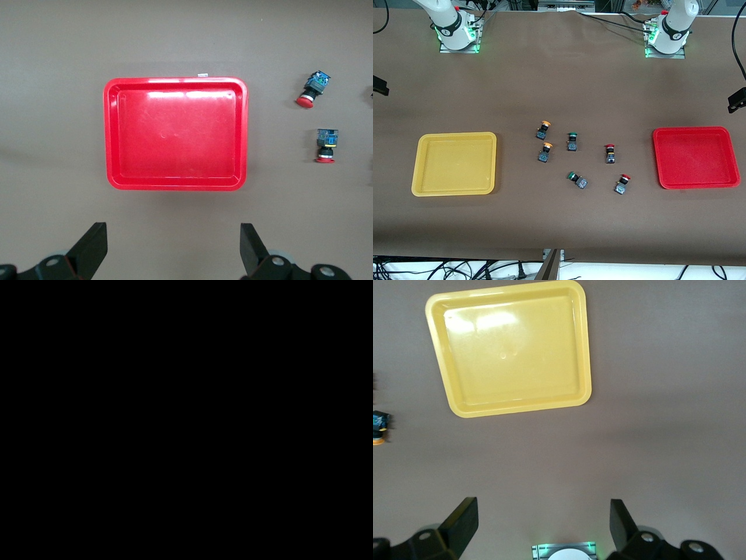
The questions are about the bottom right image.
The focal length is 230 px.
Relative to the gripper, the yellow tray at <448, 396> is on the left.
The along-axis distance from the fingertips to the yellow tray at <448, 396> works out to 369 millimeters.
